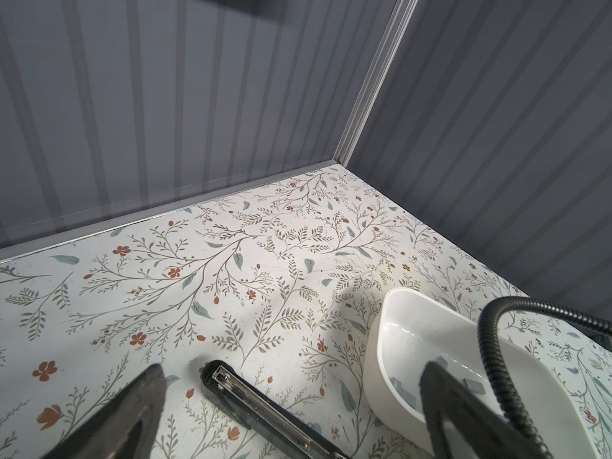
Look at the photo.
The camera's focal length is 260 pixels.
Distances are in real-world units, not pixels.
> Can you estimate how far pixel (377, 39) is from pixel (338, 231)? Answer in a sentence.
The real-world distance between pixel (338, 231) and pixel (377, 39) is approximately 472 millimeters.
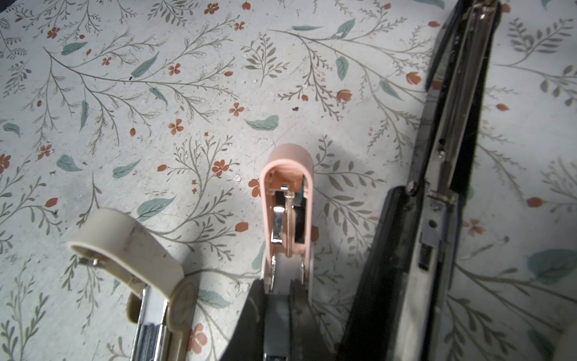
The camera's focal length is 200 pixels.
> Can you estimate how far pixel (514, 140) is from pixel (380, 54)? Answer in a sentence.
The real-world distance between pixel (380, 54) and pixel (514, 140) is approximately 106 millimeters.
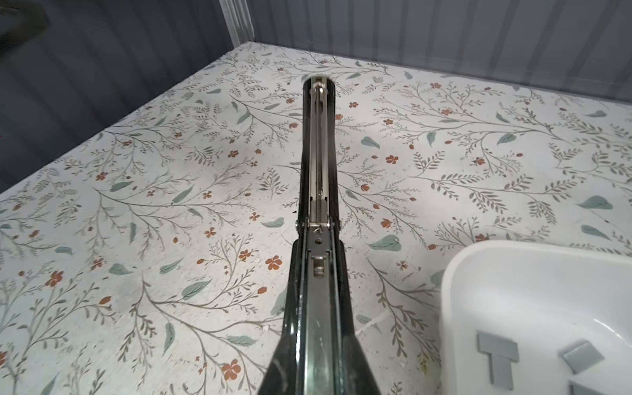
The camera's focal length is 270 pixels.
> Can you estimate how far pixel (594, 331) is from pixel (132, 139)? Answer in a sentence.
The real-world distance between pixel (132, 139) and pixel (594, 331) is approximately 637 millimeters.
